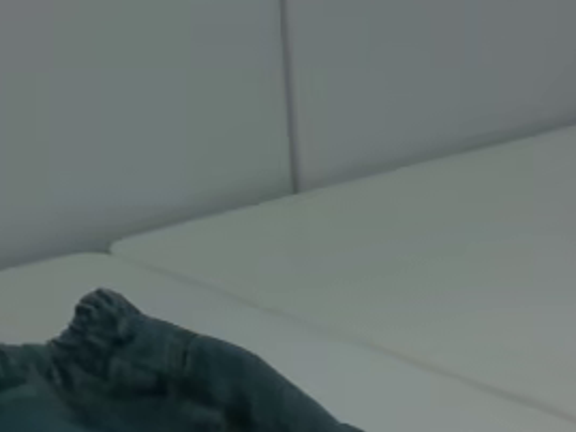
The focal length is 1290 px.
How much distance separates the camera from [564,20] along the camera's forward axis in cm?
116.7

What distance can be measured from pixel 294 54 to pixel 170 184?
0.144 metres

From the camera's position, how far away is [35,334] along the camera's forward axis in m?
0.756

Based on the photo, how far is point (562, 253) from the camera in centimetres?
85.1

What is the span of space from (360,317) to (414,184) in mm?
325

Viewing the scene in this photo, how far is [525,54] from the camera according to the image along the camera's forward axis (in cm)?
115.1

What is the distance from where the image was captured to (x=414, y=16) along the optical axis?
106.8 cm

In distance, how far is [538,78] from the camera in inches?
45.95

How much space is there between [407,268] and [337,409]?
23.0cm

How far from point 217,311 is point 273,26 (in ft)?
0.967

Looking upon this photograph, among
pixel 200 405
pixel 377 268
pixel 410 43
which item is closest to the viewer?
pixel 200 405

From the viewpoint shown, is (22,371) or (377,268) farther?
(377,268)

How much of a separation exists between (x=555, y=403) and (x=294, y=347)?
0.152 m

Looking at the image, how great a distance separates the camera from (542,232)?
905 mm

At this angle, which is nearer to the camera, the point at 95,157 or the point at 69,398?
the point at 69,398

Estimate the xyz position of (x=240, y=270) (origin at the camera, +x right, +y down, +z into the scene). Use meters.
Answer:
(-0.031, 0.036, 0.857)

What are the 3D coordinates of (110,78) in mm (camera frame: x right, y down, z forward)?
(-128, -99, 922)

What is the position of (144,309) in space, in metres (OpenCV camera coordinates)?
(-0.088, 0.057, 0.794)

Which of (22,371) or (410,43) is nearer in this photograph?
(22,371)

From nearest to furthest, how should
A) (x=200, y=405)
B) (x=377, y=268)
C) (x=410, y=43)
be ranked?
(x=200, y=405)
(x=377, y=268)
(x=410, y=43)

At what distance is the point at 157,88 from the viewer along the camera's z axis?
3.102ft

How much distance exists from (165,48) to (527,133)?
0.388m

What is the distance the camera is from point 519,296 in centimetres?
77.4
